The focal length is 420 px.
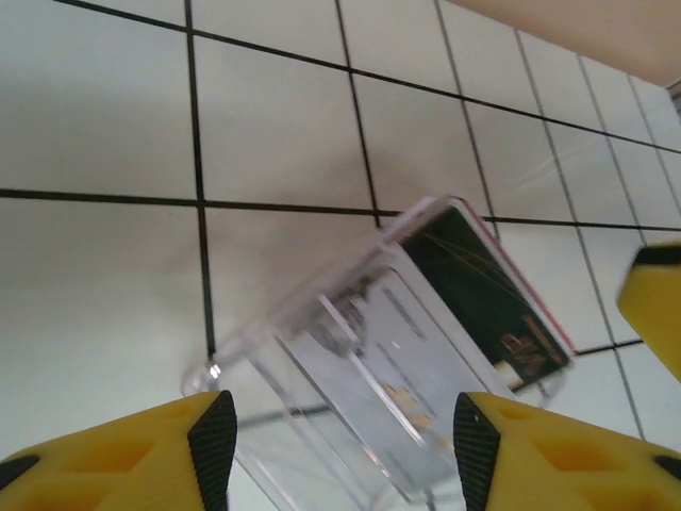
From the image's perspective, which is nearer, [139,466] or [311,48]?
[139,466]

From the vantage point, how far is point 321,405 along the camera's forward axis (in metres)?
0.195

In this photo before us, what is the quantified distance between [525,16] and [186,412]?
0.457 metres

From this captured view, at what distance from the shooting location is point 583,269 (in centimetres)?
33.1

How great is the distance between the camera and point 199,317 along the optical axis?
0.600 ft

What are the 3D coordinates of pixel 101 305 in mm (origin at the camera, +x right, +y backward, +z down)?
(-94, -166, 19)

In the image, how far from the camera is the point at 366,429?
176mm

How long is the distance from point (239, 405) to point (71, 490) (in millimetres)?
126

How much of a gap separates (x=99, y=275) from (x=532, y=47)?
16.52 inches

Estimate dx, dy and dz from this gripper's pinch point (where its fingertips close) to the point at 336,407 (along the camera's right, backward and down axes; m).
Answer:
(-0.002, -0.081, 0.028)

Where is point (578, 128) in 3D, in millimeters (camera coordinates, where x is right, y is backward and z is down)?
(228, -397, -123)

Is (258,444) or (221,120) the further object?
(221,120)

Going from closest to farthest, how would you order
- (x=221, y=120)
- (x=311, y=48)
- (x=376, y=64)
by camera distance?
(x=221, y=120)
(x=311, y=48)
(x=376, y=64)

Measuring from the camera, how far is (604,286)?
1.108ft

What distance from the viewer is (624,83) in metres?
0.479

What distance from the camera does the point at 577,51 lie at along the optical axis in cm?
45.4

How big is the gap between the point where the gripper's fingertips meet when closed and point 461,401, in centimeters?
2.5

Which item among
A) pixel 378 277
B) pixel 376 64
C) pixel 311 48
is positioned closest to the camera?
pixel 378 277

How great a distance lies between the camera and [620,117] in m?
0.449

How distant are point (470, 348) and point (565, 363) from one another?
0.149 feet

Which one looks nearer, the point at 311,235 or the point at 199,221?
the point at 199,221

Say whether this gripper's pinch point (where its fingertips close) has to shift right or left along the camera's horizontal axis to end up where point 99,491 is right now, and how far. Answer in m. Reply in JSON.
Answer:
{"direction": "left", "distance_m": 0.034}

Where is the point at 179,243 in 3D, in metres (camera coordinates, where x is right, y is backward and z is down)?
(-0.071, -0.188, -0.007)

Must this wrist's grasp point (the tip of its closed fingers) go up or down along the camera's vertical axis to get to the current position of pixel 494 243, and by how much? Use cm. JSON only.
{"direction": "up", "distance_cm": 4.0}

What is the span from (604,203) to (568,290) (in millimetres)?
119

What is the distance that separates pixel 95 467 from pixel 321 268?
6.24 inches

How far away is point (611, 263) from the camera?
0.353 metres
